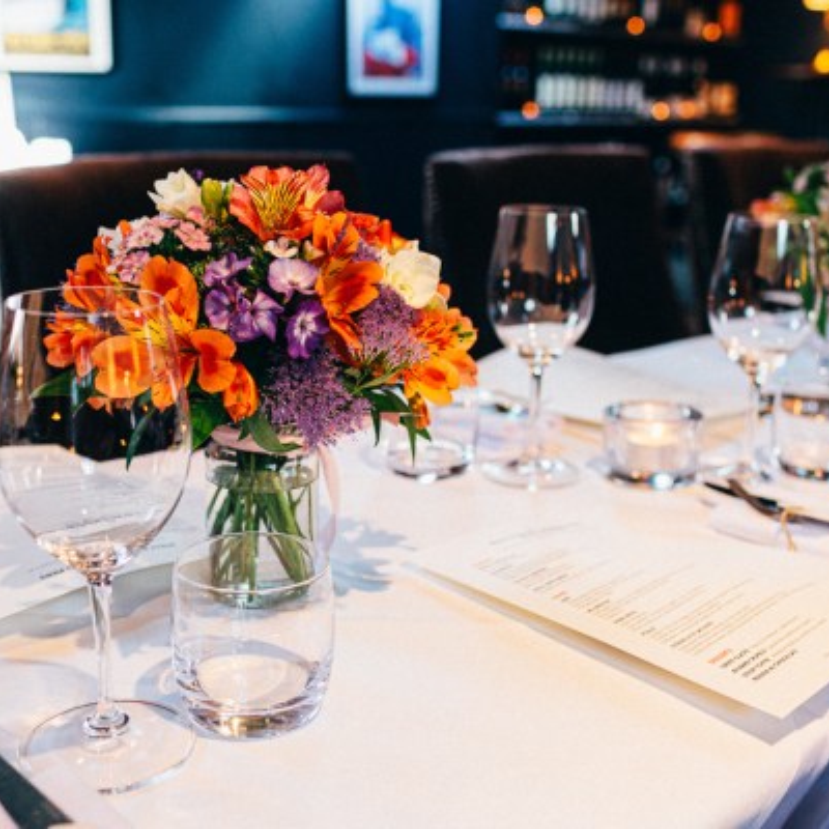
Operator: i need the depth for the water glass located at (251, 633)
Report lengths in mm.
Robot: About 887 millimeters
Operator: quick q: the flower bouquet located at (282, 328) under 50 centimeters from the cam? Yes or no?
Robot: No
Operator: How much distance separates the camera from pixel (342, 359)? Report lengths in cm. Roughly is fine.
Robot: About 97 centimeters
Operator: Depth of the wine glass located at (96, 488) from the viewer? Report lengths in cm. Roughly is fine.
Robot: About 86 centimeters
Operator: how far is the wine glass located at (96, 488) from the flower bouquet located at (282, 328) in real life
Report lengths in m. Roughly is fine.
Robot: About 0.15 meters
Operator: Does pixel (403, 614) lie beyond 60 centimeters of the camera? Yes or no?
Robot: Yes
